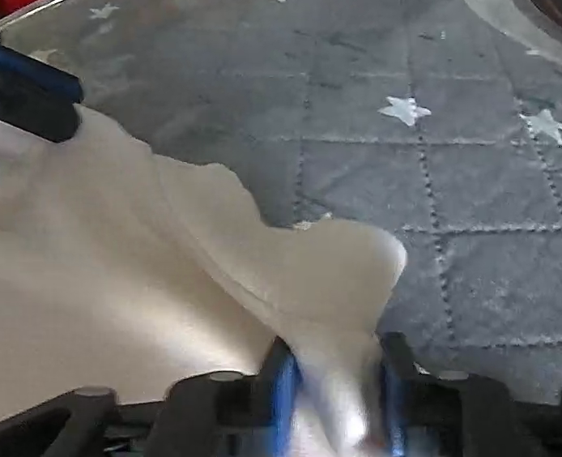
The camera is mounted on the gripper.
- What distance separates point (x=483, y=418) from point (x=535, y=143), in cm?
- It's about 20.7cm.
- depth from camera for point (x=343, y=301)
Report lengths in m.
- It's 0.158m away.
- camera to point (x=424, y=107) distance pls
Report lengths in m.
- It's 0.278m away.
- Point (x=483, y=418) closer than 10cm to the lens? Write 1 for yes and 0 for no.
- 1
